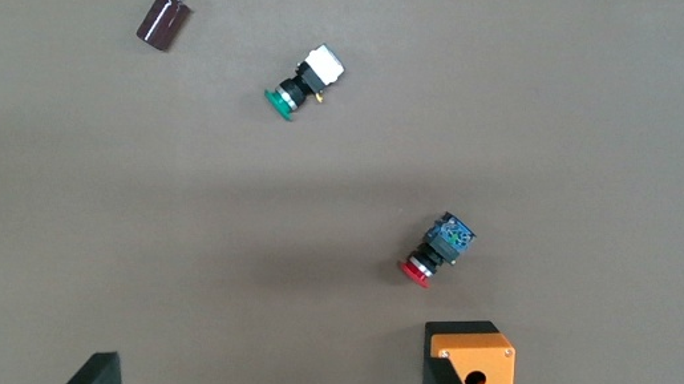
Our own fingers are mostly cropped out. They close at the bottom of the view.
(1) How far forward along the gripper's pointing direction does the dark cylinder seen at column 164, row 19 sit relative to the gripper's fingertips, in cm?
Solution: 35.5 cm
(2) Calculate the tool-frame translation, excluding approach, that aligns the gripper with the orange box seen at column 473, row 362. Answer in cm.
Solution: 17.8 cm right, then 16.3 cm down
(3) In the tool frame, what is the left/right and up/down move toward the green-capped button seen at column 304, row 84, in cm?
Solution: 0.9 cm right, then 11.3 cm up
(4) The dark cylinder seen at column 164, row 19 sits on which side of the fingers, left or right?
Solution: left
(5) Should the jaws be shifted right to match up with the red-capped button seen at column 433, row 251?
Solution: yes
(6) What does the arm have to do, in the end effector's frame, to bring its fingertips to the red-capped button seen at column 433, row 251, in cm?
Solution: 14.4 cm right, then 5.9 cm down, then 37.2 cm forward
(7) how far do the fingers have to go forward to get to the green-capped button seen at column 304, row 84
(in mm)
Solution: 359 mm
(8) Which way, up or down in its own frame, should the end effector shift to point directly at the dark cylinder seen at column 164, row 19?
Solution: up
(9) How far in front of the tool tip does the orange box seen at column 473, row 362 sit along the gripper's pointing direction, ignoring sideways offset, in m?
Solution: 0.332 m
